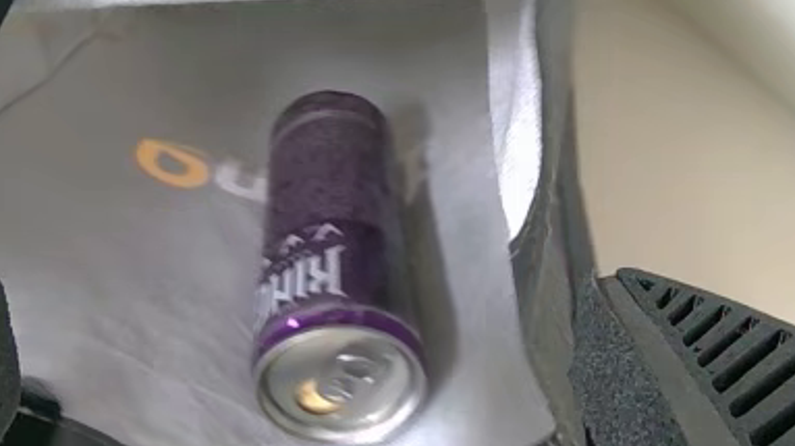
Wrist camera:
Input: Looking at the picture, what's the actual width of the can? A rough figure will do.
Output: 5 centimeters
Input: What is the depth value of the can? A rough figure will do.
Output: 26 centimeters
